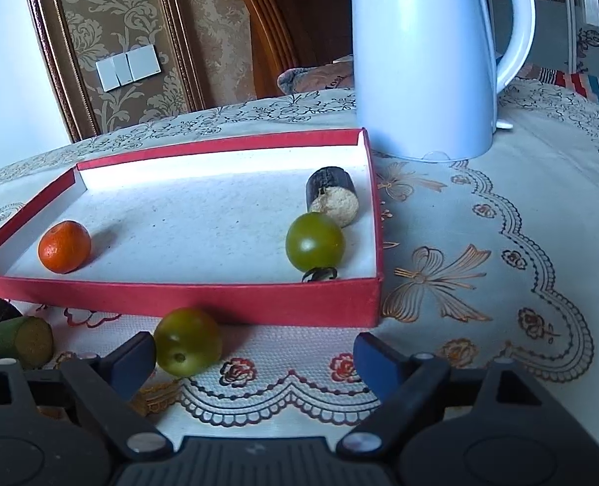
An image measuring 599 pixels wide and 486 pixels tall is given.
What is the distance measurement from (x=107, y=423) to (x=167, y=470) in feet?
0.063

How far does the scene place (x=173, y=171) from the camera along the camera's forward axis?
1.130 ft

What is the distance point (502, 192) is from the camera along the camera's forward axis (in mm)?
261

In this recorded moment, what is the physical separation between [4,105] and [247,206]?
876 millimetres

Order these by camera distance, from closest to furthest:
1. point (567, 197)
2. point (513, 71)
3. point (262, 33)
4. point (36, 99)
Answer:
point (567, 197) < point (513, 71) < point (36, 99) < point (262, 33)

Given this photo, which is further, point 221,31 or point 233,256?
point 221,31

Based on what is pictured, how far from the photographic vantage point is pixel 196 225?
0.883 feet

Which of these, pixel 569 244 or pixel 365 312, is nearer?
pixel 365 312

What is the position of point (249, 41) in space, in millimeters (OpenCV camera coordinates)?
(-152, -692, 1116)

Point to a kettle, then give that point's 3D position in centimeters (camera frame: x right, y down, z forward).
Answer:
(428, 59), at (11.7, -15.8, 28.0)

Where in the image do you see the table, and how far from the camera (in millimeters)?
(495,327), 162 millimeters

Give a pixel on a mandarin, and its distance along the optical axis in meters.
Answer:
(64, 246), 0.228 meters

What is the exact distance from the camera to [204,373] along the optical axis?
16.4 centimetres

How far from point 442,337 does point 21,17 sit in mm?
1055

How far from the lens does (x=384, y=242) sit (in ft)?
0.756

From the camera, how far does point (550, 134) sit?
0.353 meters

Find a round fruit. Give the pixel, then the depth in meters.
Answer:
[315,240], 0.194 meters

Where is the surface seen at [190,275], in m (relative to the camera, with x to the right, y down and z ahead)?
(-0.068, 0.020, 0.224)

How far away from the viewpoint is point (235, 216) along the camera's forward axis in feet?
0.892

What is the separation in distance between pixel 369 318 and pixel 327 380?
0.119 ft

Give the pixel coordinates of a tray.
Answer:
(177,298)

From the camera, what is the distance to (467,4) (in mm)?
250
